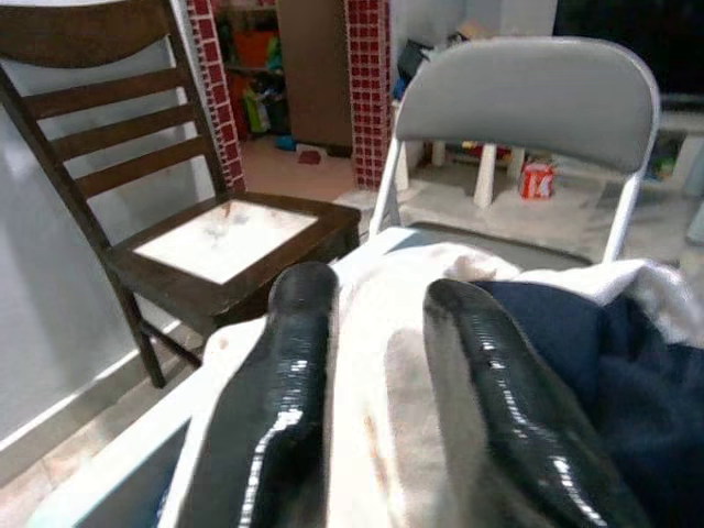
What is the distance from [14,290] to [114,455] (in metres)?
0.85

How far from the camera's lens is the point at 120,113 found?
96.4 cm

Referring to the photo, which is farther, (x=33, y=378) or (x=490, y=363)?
(x=33, y=378)

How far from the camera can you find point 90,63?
2.827 ft

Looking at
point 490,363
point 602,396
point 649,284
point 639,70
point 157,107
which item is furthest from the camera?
point 157,107

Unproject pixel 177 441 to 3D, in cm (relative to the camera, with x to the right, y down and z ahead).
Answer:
(-9.9, 10.0, 24.8)

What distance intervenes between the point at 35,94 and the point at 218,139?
43.9cm

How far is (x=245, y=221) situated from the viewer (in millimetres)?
983

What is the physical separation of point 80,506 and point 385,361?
0.20 m

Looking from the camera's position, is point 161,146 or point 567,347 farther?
point 161,146

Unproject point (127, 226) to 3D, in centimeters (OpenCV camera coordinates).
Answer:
(-54.1, -9.0, 105.8)

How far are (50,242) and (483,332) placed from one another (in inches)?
41.92

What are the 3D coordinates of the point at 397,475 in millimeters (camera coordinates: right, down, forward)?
(10, 49, 103)

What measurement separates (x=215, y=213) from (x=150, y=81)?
1.019 ft

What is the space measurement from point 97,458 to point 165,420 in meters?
0.04

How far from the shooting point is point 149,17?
923 mm

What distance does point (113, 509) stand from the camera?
22.6 centimetres

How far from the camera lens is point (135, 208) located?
42.04 inches

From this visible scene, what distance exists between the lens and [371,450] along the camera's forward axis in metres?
0.10

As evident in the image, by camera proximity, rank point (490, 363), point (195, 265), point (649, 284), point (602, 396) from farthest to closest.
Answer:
point (195, 265) > point (649, 284) > point (602, 396) > point (490, 363)

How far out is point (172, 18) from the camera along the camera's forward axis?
3.137ft

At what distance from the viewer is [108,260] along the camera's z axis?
88.3 cm

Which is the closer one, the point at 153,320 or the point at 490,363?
the point at 490,363
